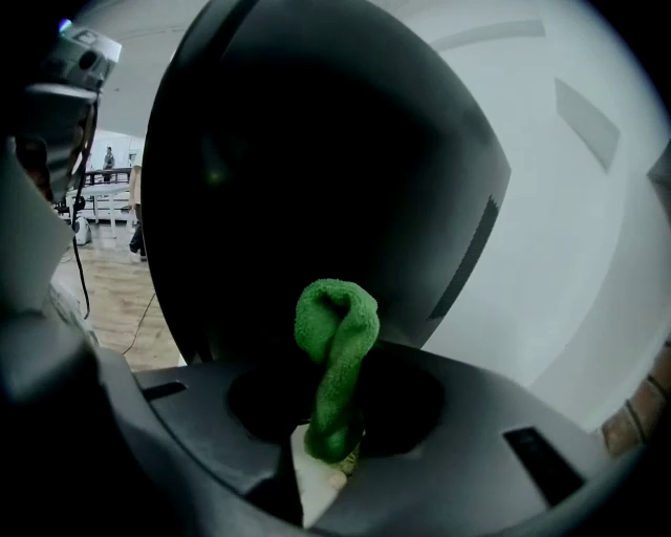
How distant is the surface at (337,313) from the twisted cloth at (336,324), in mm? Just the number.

7

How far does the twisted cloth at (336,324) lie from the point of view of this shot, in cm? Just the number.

9.0

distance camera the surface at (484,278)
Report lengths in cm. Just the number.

33.0

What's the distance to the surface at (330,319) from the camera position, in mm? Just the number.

89

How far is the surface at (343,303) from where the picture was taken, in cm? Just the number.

8.7

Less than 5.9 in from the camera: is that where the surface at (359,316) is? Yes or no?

Yes.

